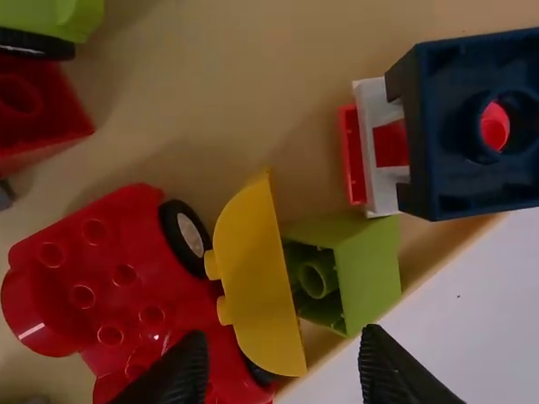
[INFO] left or right from the fingertips to the red block at (29, 108): left
[INFO] the dark blue block at (425, 135) alignment move from the gripper's centerline: right 2.6 cm; up 5.8 cm
[INFO] the green hollow block at (371, 271) offset from the fingertips along pointing direction: 2.4 cm
[INFO] Tool tip up/down in camera frame to the red block at (29, 108): up
[INFO] Euclidean distance to the yellow curved block at (259, 288) from fingertips: 1.9 cm
[INFO] end-effector offset to the red toy car: left 5.0 cm; up 0.7 cm; forward 2.0 cm
[INFO] planar TCP move to the green hollow block at (371, 271): right 2.7 cm; up 0.8 cm
[INFO] axial distance tip to the red block at (29, 108): 4.0 cm
